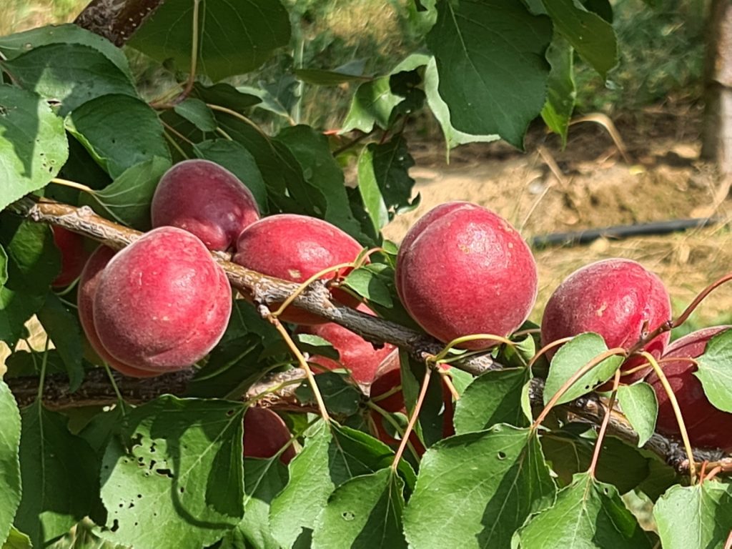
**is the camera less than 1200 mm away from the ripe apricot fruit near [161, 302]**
Yes.

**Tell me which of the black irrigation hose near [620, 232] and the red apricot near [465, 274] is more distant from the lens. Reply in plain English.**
The black irrigation hose is more distant.

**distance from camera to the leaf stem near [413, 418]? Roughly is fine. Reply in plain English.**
It's about 493 mm away.

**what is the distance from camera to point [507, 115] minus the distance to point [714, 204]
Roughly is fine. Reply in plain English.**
Estimated -1148 mm.

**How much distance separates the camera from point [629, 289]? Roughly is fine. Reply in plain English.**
Roughly 516 mm.

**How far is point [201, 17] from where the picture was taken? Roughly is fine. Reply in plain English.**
Close to 664 mm.

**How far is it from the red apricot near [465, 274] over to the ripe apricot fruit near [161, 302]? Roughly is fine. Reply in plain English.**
Straight line: 104 mm.

